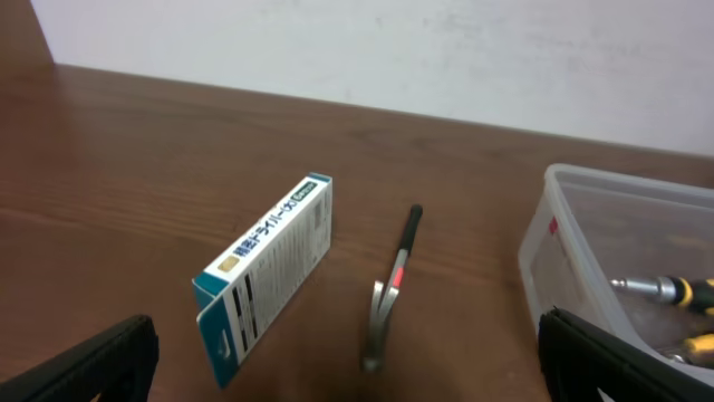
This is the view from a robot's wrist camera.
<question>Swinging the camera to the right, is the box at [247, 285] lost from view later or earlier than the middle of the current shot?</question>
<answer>Earlier.</answer>
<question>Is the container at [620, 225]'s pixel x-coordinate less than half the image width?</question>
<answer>No.</answer>
